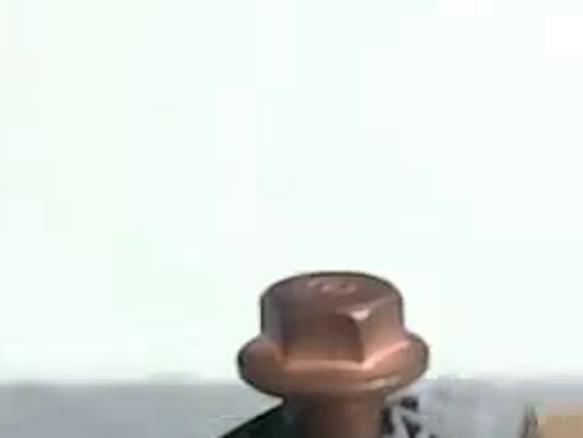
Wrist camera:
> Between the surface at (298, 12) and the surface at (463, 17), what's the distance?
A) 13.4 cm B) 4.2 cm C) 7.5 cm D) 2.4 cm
C
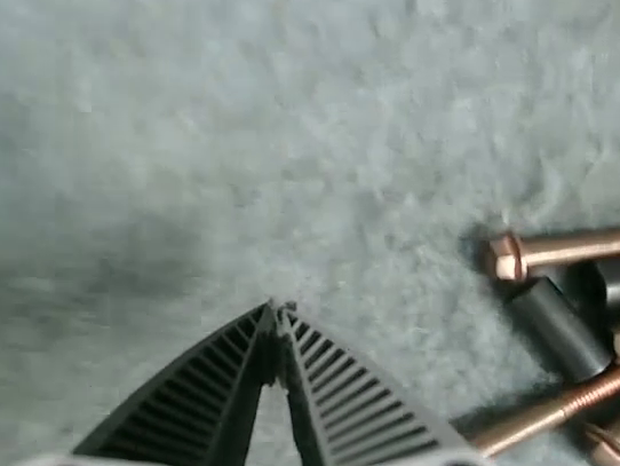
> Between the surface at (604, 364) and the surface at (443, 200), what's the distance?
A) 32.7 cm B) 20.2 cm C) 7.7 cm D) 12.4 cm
C
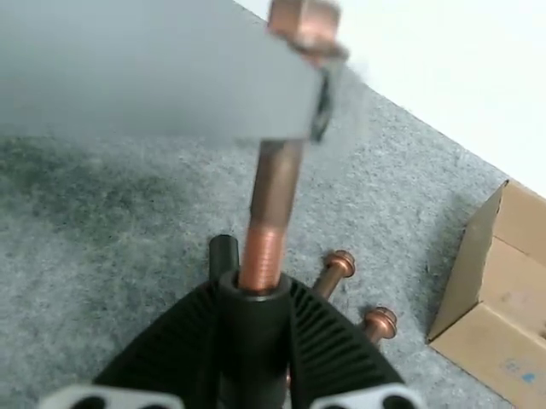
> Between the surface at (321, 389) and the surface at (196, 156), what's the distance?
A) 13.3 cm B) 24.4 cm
B
